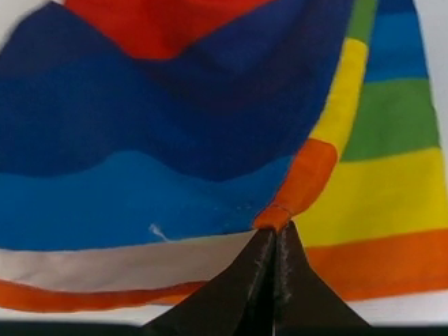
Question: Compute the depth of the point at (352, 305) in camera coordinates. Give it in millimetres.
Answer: 404

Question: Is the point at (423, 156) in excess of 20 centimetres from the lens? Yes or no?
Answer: Yes

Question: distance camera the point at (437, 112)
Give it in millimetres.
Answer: 470

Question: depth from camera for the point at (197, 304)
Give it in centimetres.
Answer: 9.2

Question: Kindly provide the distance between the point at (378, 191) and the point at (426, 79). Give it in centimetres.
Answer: 11.9

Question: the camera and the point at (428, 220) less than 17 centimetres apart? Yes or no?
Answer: No

